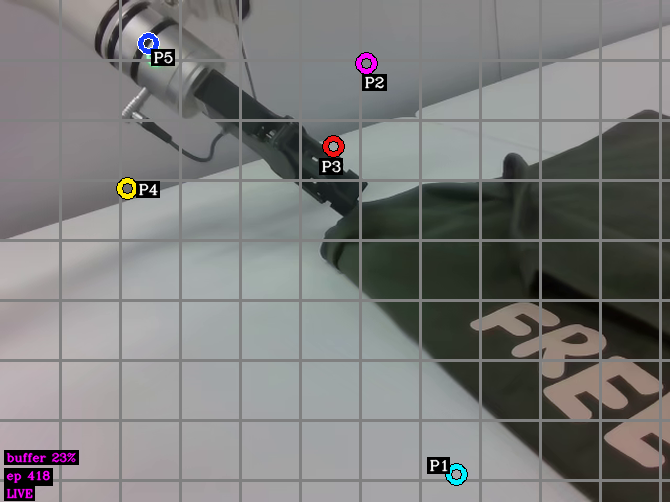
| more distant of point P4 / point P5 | point P4 |
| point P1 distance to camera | 29.7cm |
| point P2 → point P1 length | 71.0cm |
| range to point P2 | 90.1cm |
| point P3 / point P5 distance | 35.5cm |
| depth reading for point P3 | 83.2cm |
